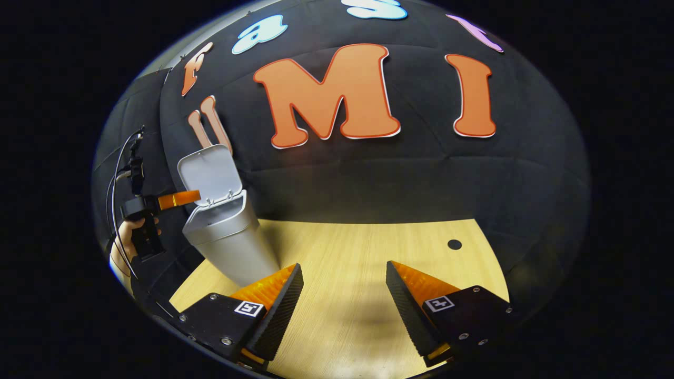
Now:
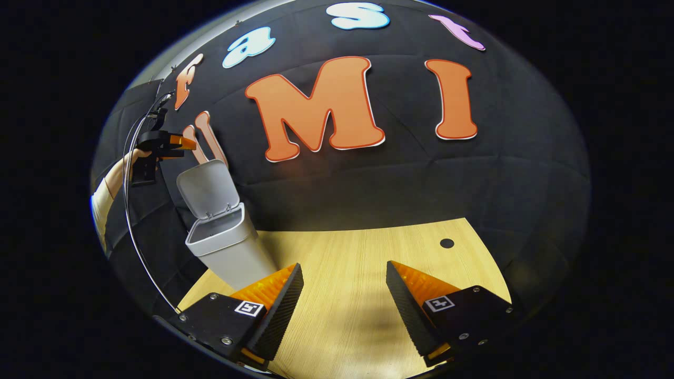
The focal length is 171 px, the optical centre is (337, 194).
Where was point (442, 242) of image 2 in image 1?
[450, 243]
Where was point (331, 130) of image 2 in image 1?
[343, 118]
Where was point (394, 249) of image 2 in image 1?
[400, 246]
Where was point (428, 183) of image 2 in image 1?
[441, 180]
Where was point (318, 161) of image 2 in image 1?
[327, 150]
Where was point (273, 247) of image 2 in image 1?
[274, 237]
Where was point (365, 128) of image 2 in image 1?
[379, 117]
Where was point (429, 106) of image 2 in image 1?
[448, 100]
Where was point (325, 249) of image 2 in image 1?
[328, 242]
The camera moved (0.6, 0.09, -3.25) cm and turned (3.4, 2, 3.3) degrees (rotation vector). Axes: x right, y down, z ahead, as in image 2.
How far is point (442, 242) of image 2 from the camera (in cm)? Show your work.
Match in image 1: (450, 243)
Lens distortion: too large to triangulate
Depth by eye ≈ 56.9 cm
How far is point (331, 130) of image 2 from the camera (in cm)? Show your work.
Match in image 1: (343, 118)
Lens distortion: too large to triangulate
Depth by eye ≈ 48.0 cm
